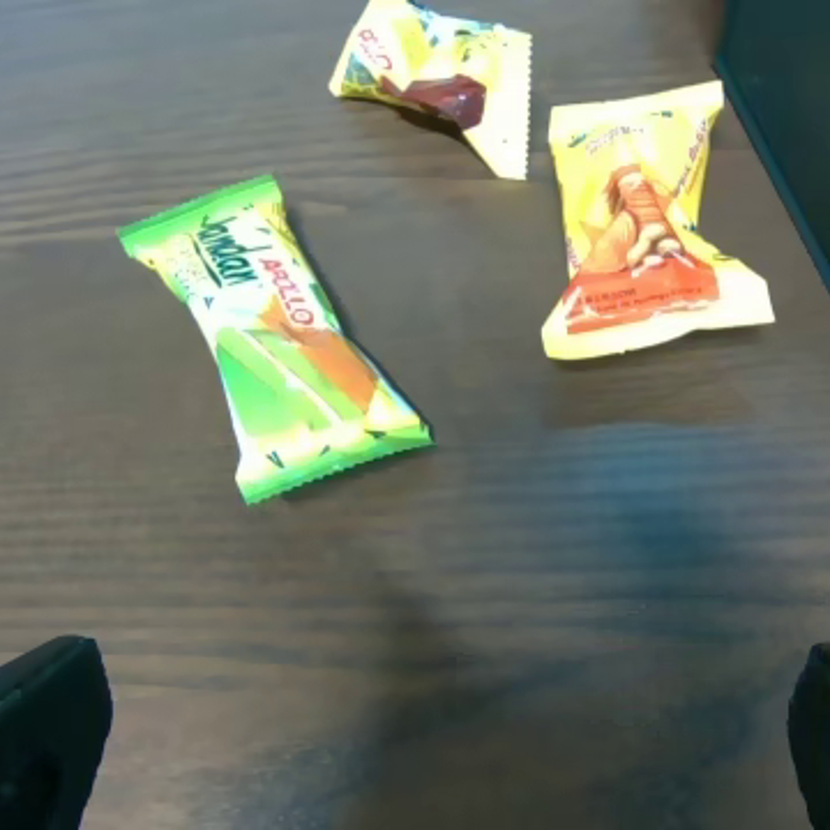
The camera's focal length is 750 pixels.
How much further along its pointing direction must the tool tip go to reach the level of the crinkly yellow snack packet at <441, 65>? 25 cm.
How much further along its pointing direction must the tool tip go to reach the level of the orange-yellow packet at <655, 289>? 14 cm.
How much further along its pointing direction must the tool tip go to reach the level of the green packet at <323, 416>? 12 cm.
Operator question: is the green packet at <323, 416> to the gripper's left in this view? Yes.
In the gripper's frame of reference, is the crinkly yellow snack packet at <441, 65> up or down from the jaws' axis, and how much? Up 7 cm.
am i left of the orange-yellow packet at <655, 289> Yes.
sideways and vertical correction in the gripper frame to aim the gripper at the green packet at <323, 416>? Left 3 cm; down 2 cm.
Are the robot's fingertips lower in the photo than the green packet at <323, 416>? Yes.
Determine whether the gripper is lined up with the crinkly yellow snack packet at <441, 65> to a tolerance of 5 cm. No.
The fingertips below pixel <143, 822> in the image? No.
